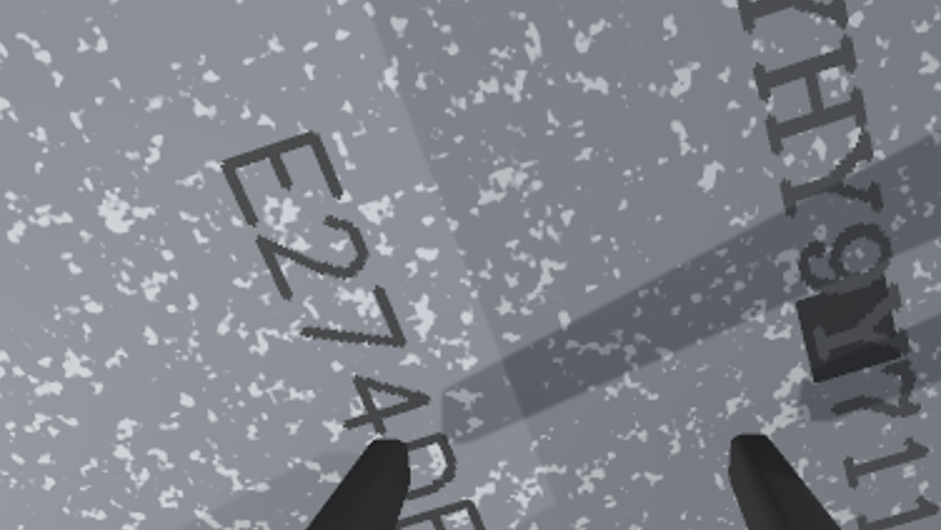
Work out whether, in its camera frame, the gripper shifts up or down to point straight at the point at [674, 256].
Up.

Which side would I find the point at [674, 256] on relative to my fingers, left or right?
Right.

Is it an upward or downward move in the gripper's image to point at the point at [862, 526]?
Down.

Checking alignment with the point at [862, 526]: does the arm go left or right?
Right.

